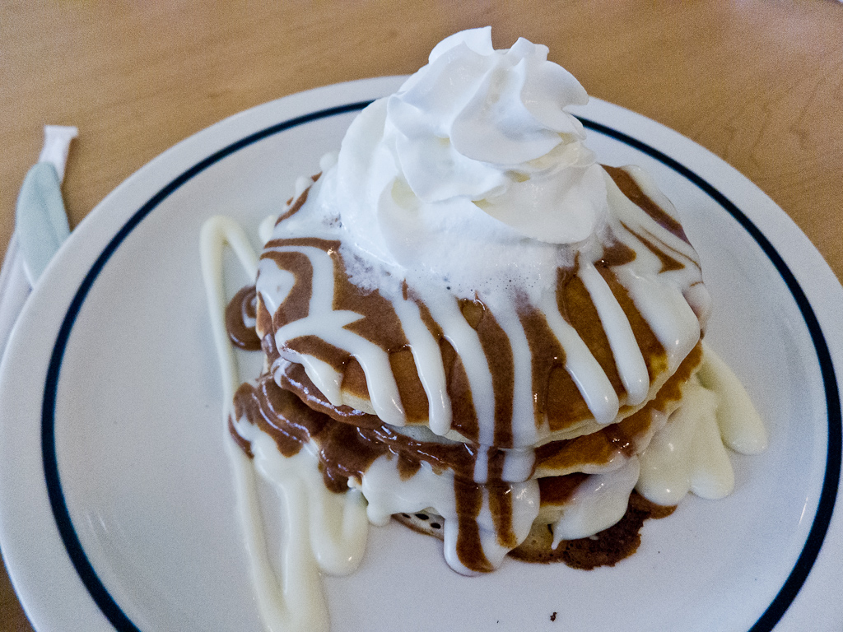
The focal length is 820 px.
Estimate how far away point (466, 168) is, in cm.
20.2
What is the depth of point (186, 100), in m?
0.323
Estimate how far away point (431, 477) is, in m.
0.223
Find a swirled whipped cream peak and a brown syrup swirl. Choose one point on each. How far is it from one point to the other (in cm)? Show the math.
Swirled whipped cream peak: pixel (471, 171), depth ~ 20.1 cm
Brown syrup swirl: pixel (243, 319), depth ~ 26.3 cm
Difference across the image ~ 7.8 cm
Depth difference = 26.3 - 20.1 = 6.2 cm
Distance = sqrt(difference across the image**2 + depth difference**2) = sqrt(7.8**2 + 6.2**2) = 10.0 cm
